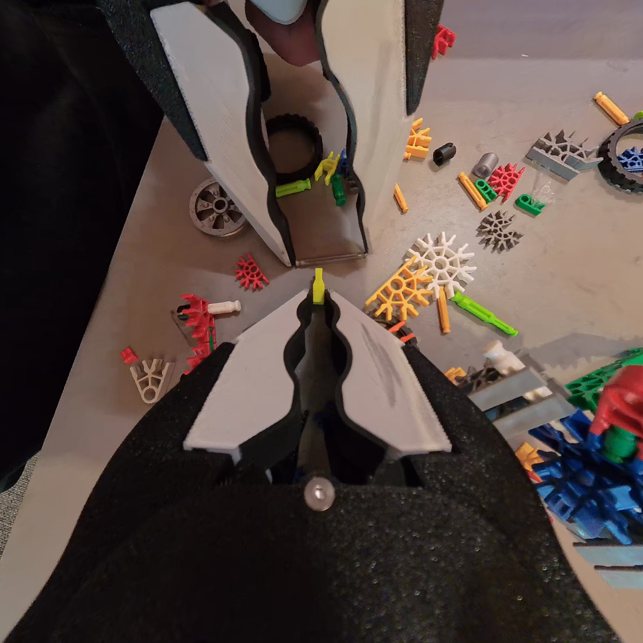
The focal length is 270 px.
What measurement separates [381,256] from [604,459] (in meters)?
0.12

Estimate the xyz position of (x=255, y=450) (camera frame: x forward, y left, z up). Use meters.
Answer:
(0.065, 0.016, -0.031)

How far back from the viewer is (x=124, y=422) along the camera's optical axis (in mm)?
152

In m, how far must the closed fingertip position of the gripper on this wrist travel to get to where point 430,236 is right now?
0.07

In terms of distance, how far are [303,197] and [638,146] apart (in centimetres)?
19.6

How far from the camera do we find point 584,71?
0.542ft

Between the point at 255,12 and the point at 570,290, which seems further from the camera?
the point at 570,290

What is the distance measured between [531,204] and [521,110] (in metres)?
0.06

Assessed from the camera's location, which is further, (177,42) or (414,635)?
(177,42)

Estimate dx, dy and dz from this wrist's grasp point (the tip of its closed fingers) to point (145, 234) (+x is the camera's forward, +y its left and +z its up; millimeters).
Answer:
(16, 110, 39)

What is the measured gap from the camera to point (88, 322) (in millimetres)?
162

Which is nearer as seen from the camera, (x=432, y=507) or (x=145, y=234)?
(x=432, y=507)

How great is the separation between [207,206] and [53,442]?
0.528 feet

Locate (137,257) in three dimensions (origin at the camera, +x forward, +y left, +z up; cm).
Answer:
(16.7, 11.4, 4.0)

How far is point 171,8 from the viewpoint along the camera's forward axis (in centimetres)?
7.9

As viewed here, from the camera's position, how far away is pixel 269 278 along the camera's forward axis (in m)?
0.16

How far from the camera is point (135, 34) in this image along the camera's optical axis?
0.274ft

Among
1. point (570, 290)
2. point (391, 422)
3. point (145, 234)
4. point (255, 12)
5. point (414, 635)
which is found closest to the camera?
point (414, 635)

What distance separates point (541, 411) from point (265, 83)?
0.491 ft

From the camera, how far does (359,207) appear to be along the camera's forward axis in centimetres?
13.0

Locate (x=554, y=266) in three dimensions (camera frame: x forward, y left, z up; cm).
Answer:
(15.0, -12.9, 3.0)

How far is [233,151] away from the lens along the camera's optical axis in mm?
106

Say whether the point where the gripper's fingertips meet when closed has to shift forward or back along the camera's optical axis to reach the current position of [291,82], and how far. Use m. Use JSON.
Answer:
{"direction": "forward", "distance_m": 0.026}

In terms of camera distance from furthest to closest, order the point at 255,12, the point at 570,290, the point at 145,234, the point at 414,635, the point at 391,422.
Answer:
1. the point at 145,234
2. the point at 570,290
3. the point at 255,12
4. the point at 391,422
5. the point at 414,635

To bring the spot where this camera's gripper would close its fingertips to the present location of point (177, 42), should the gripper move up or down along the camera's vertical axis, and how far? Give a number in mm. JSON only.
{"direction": "up", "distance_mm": 73}

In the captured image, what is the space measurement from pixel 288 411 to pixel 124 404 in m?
0.13

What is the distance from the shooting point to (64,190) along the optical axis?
0.14m
